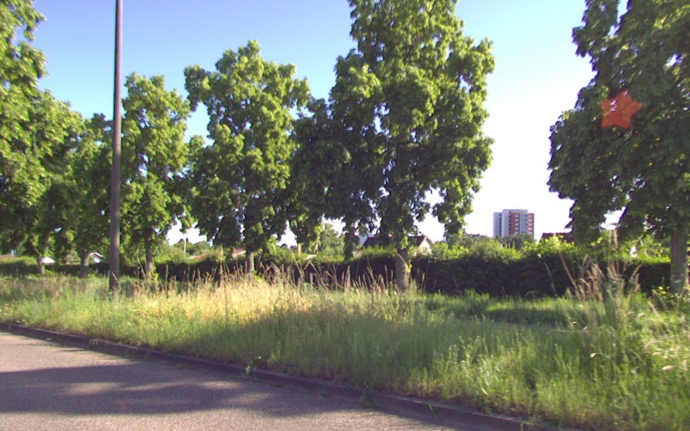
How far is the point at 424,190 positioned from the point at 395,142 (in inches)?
234

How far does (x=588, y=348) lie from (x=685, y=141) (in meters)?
13.5

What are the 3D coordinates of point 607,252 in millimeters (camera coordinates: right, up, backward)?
(11262, -1553, -24141)

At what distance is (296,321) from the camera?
8610mm

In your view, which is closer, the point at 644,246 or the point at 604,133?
the point at 604,133

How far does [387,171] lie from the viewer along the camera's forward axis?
2574 centimetres

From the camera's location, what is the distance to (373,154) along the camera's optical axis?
83.1ft

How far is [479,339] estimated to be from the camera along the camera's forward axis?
6882mm

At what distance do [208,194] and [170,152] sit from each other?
12.2 metres

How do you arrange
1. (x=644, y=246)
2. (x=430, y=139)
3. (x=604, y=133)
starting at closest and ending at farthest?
(x=604, y=133) → (x=644, y=246) → (x=430, y=139)

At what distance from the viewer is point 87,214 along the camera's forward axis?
149 ft

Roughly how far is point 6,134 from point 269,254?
19.5 m

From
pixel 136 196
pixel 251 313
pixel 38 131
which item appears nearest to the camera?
pixel 251 313

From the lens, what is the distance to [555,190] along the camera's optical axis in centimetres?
2321

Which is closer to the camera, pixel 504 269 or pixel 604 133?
pixel 604 133

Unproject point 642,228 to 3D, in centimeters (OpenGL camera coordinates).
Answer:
(912, -40, -1730)

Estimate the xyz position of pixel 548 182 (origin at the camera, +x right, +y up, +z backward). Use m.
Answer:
(8.46, 1.34, -23.62)

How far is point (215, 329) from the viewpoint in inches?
354

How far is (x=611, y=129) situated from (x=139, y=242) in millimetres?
38307

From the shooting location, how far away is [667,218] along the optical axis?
17.8m

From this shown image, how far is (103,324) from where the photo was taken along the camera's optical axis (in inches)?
424

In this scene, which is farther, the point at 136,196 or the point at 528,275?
the point at 136,196

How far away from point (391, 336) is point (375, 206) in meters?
19.8
